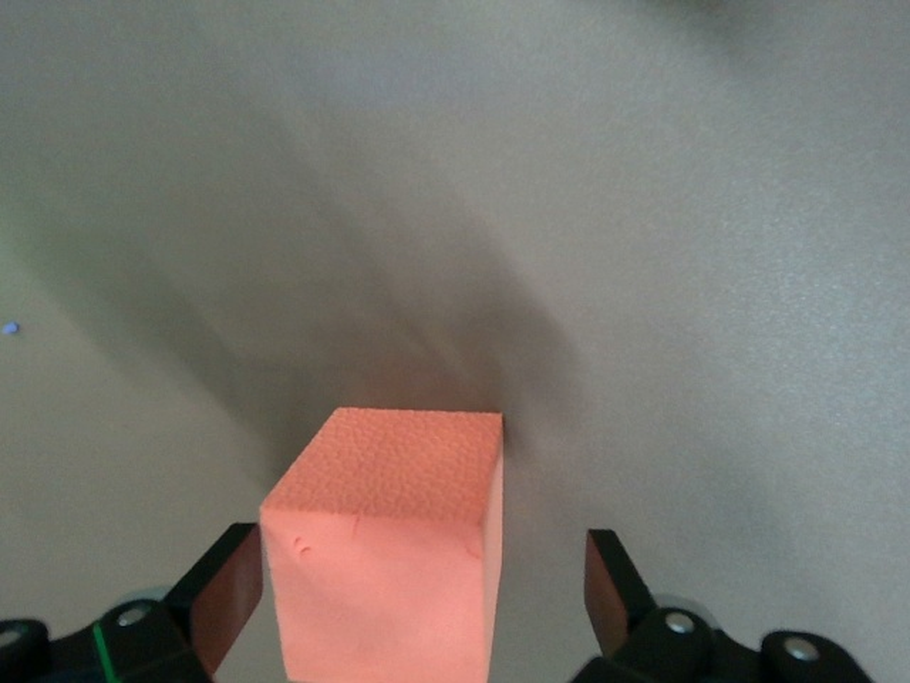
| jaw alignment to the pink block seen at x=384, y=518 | Left 8 mm and up 24 mm |
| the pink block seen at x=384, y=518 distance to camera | 133 mm |
